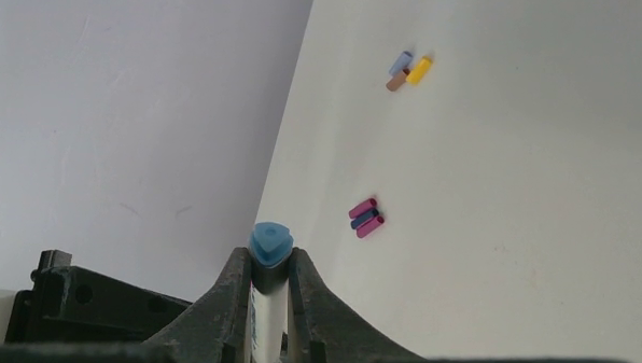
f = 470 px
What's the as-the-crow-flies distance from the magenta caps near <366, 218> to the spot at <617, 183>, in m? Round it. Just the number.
0.26

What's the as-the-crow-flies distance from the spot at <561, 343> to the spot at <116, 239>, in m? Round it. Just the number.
0.71

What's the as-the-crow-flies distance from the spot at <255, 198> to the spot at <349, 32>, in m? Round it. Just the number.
0.38

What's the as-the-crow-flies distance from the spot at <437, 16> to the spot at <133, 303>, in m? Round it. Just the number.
0.44

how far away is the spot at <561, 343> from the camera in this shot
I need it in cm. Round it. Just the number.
34

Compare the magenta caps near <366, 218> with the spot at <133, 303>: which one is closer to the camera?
spot at <133, 303>

